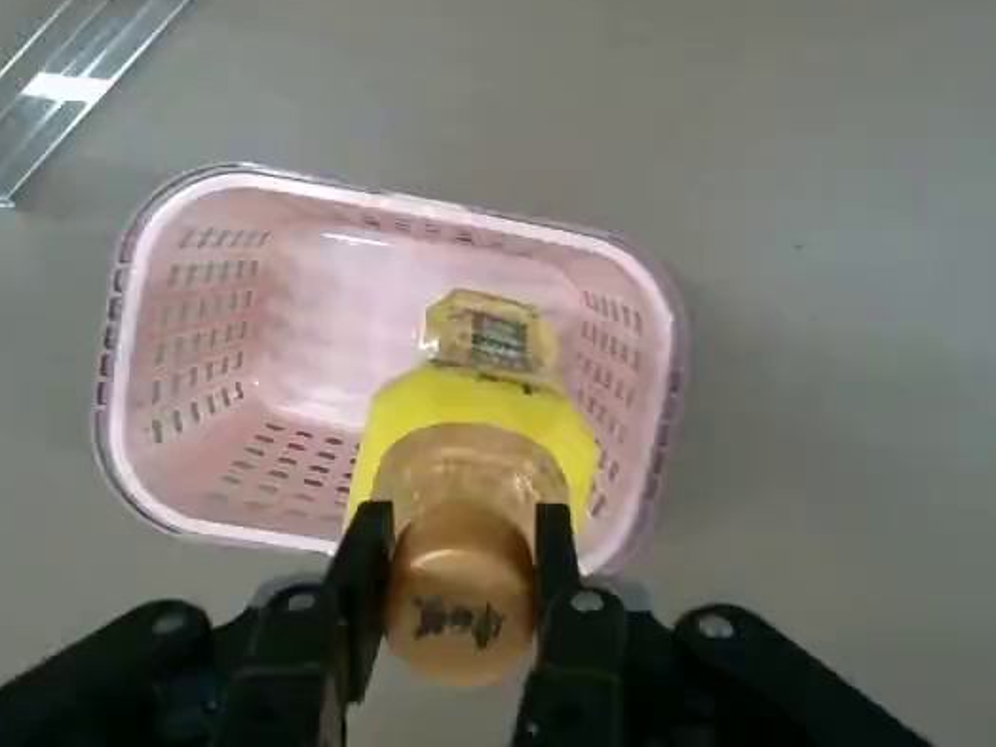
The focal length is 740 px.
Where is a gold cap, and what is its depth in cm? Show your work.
Pixel: (460, 584)
Edge pixels: (451, 684), (473, 506)
Size in the image = √((473 - 451)² + (684 - 506)²) = 179 px
Real size ≈ 3.3 cm
Depth = focal length × real size / size in the image = 740 × 3.3 / 179 = 13.6 cm
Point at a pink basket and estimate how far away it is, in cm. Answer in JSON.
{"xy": [270, 299], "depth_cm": 54.2}
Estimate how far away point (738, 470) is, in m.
0.583
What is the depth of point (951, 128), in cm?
56.6
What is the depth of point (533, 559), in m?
0.146
